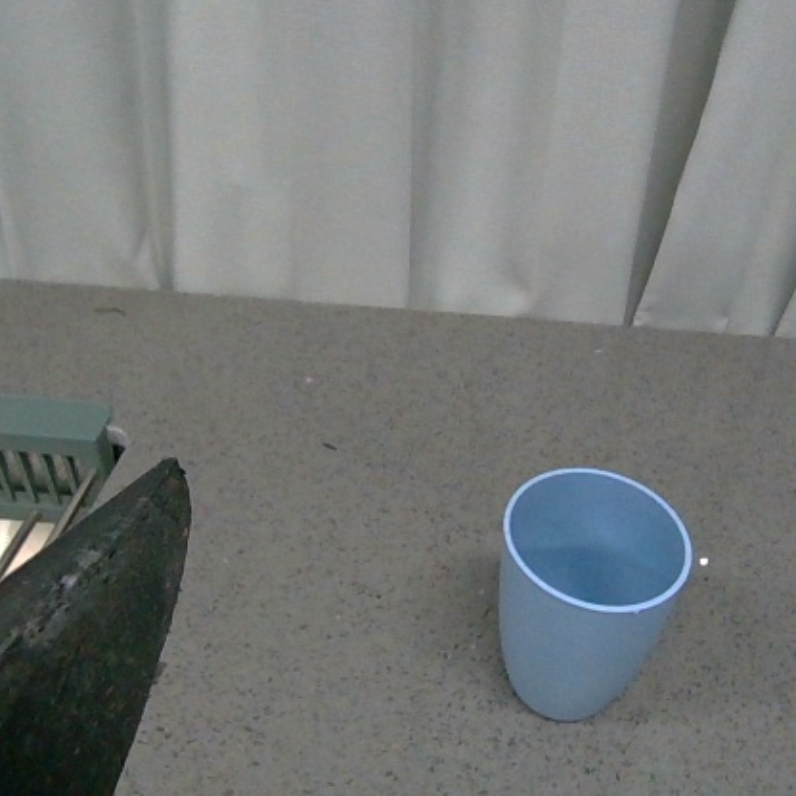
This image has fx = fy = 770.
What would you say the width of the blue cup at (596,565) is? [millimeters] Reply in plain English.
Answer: A gripper closing on the blue cup at (596,565) needs an opening of about 74 mm.
